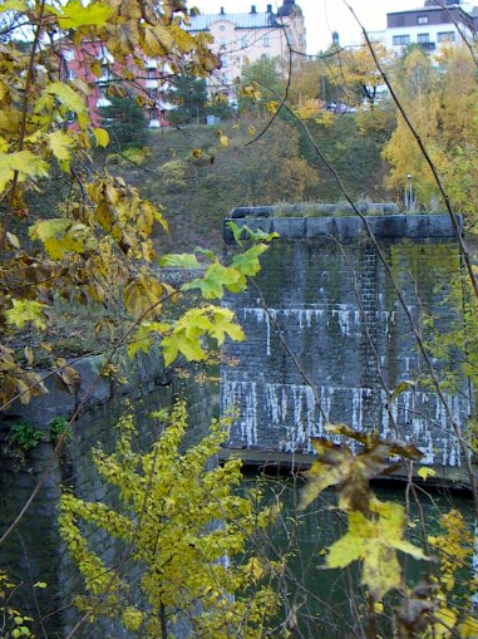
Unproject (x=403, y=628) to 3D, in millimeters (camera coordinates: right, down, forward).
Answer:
(208, 389, 1007)

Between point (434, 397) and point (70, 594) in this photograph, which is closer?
point (70, 594)

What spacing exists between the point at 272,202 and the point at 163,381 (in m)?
19.8

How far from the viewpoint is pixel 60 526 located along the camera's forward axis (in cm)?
552

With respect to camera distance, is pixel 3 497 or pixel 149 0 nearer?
pixel 149 0

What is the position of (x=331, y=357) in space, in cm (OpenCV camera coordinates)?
(177, 71, 1483)

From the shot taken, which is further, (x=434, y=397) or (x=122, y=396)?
(x=434, y=397)

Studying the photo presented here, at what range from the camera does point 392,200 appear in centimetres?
2696

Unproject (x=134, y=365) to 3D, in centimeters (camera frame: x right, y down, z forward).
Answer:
(-88, 39, 652)

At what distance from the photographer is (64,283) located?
9.60 ft

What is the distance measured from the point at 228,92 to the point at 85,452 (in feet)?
10.0

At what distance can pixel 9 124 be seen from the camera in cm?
252

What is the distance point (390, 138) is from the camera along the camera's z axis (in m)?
28.5

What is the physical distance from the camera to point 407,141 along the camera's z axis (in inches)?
947

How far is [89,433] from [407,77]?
24789mm

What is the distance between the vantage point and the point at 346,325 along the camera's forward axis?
14743 mm

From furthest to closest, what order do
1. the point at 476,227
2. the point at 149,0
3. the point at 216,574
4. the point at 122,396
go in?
the point at 476,227 → the point at 122,396 → the point at 216,574 → the point at 149,0

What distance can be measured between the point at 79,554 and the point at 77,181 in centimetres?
338

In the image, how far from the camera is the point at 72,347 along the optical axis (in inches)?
242

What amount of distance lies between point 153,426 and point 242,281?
5225 millimetres

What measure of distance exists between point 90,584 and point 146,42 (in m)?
3.87

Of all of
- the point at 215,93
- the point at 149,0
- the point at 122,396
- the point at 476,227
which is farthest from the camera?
the point at 476,227

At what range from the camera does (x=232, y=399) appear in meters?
15.5
